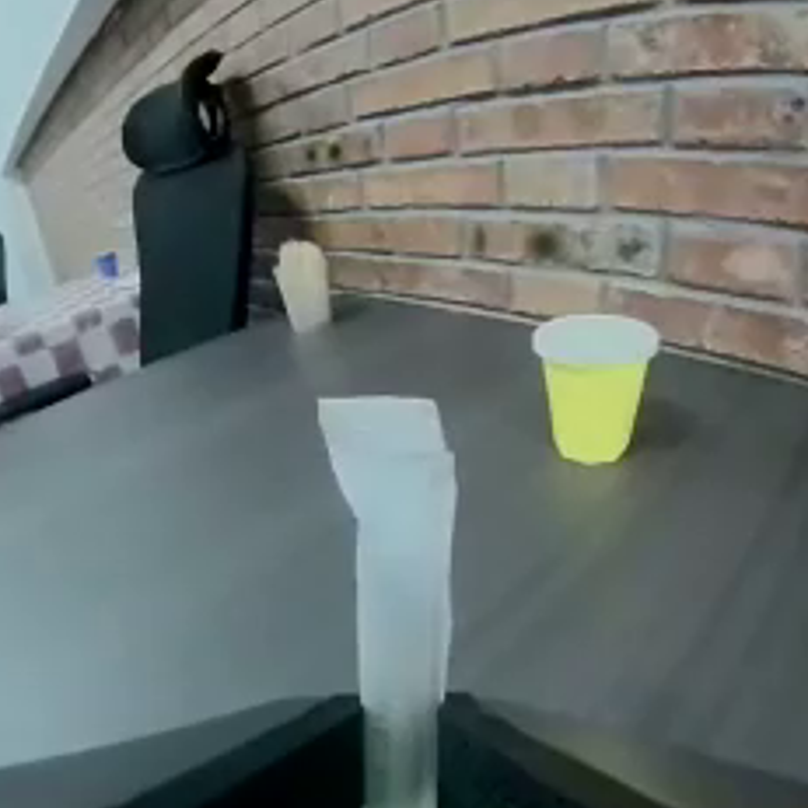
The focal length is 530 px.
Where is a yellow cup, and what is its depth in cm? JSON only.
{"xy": [582, 379], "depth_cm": 28.5}
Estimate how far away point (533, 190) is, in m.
0.479
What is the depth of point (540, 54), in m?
0.407
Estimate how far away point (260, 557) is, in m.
0.289
